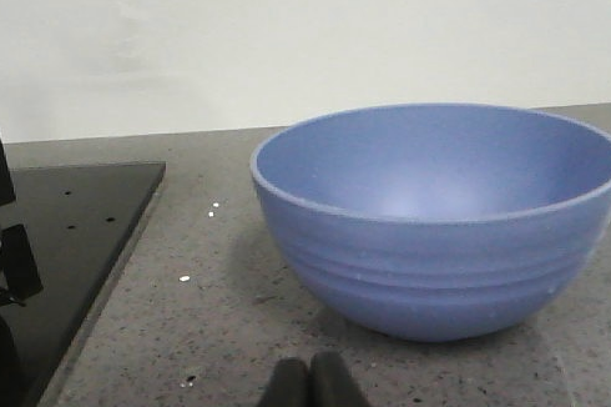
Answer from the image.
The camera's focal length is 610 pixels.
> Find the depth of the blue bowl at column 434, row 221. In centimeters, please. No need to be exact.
19 centimeters
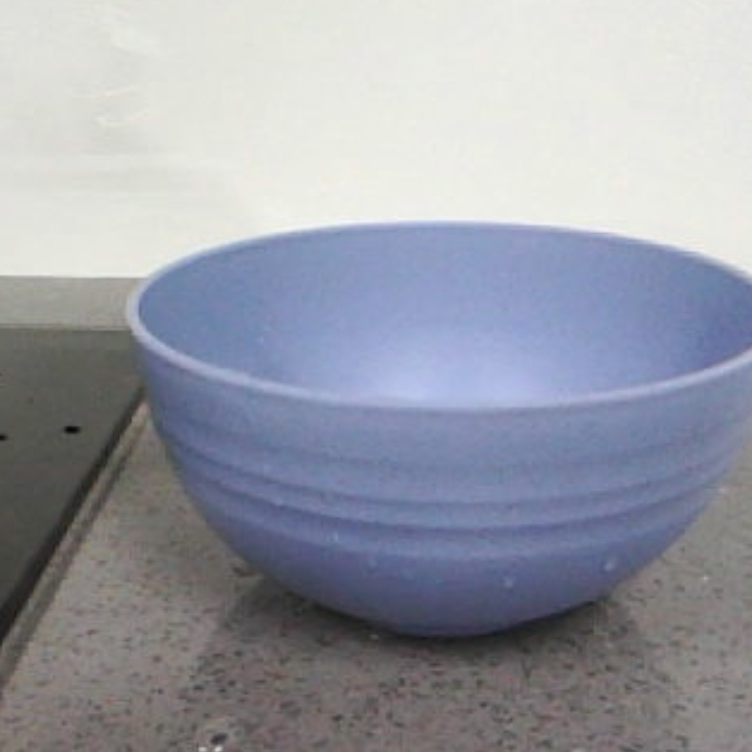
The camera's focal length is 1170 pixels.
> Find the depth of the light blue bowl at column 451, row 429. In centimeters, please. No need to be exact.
21 centimeters
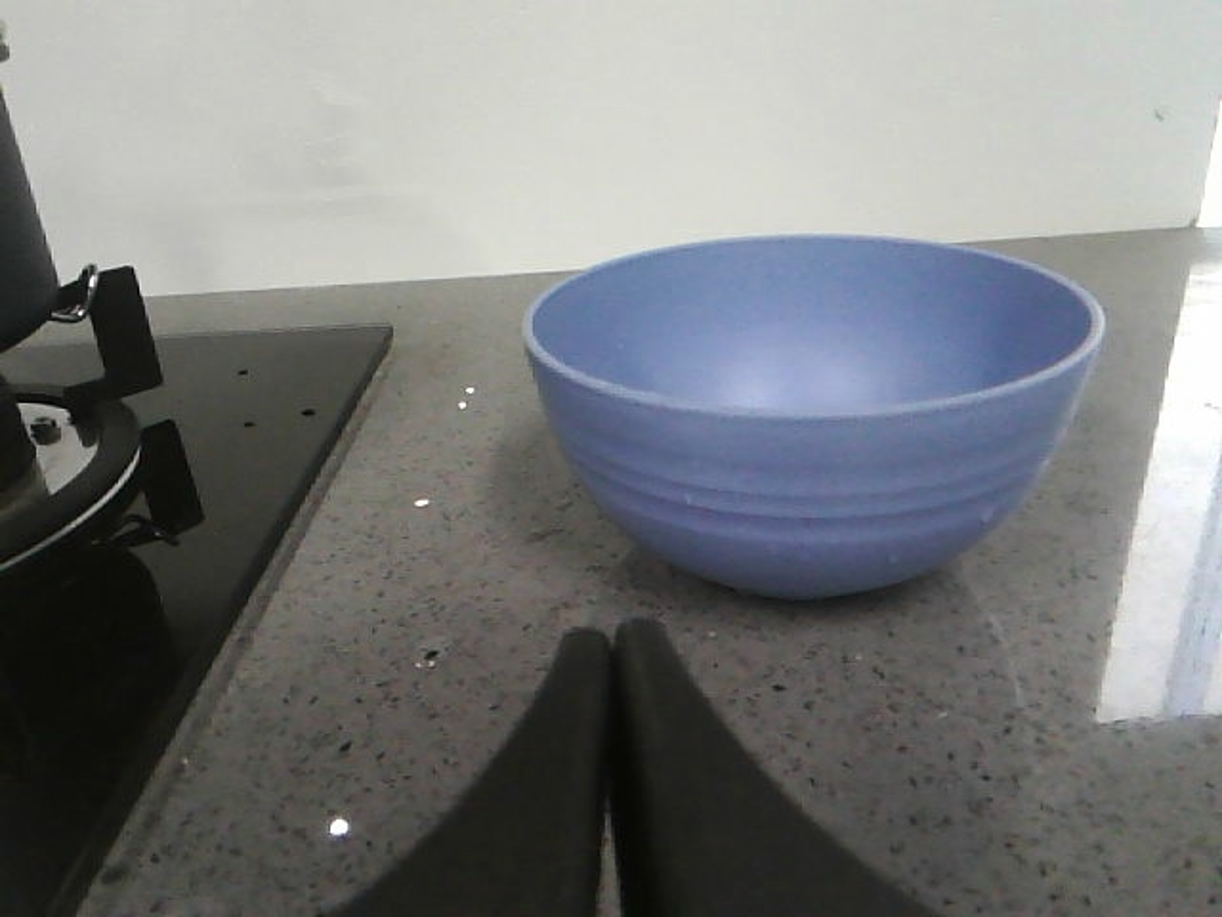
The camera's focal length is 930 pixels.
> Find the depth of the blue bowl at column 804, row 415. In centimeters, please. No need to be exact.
19 centimeters
